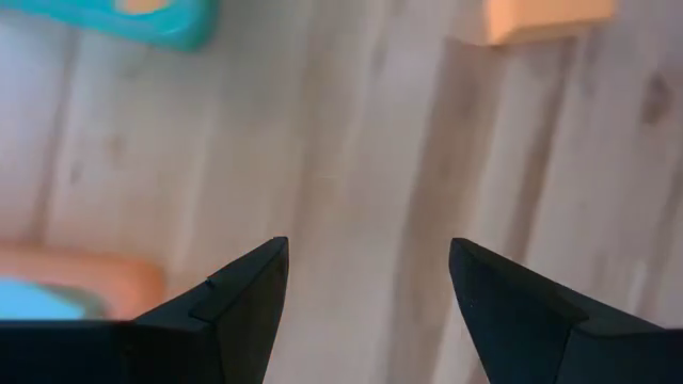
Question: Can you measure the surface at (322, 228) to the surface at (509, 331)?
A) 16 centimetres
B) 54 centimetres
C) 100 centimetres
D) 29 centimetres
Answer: A

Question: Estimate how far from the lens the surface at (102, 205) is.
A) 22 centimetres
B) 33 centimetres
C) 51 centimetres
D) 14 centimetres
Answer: A

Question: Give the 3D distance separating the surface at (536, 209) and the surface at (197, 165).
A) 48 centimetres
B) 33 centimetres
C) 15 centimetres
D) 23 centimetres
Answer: D

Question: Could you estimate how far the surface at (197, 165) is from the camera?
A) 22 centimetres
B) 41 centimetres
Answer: A

